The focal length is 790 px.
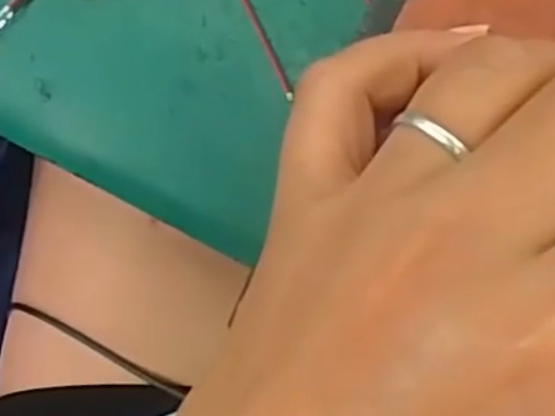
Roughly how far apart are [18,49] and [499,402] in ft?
0.543

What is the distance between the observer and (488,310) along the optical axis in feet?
0.350

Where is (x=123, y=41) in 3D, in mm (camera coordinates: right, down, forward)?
(-42, -45, 214)

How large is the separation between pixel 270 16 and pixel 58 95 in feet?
0.201

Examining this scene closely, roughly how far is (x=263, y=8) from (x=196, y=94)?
29mm

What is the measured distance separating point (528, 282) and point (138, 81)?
0.448 feet

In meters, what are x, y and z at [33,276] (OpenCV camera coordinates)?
(-0.128, 0.036, 0.423)

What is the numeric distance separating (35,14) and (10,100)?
2.4 cm

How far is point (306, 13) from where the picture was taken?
207 millimetres

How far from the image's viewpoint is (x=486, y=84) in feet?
0.421

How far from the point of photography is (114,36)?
0.702ft

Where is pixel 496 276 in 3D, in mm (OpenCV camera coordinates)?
(30, 9, 108)

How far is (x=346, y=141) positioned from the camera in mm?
146

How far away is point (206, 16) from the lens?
21.0 centimetres

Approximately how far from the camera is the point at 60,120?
0.216 meters

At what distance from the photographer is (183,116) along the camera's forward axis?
212 millimetres

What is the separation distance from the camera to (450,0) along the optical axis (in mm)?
168

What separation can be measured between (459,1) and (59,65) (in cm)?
11.0
